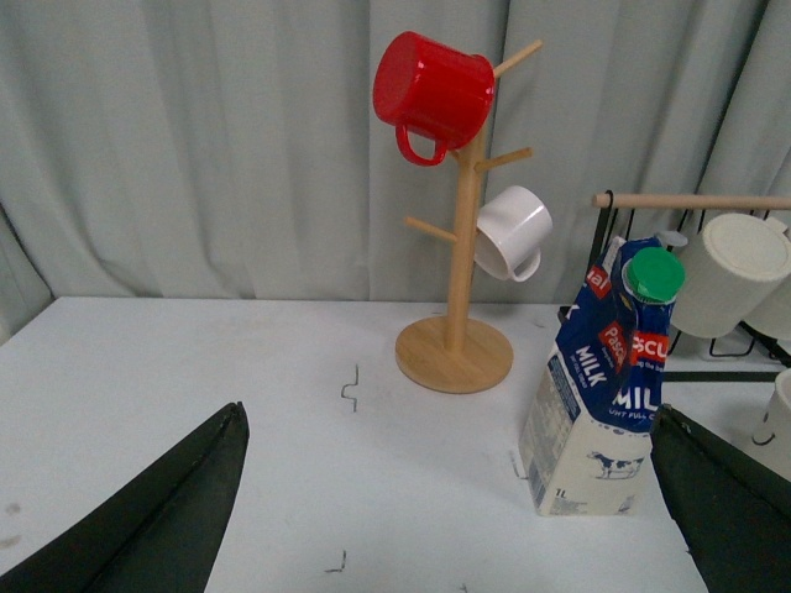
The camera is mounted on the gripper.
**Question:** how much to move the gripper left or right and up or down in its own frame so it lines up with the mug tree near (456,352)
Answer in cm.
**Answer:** You'd move 5.6 centimetres right and 23.2 centimetres down.

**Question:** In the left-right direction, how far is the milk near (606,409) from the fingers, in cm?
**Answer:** Roughly 11.6 centimetres right.

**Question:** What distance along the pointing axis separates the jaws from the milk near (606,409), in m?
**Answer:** That'd be 0.143 metres.

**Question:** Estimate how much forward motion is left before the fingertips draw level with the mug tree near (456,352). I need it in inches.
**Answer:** 13.5 inches in the pointing direction.

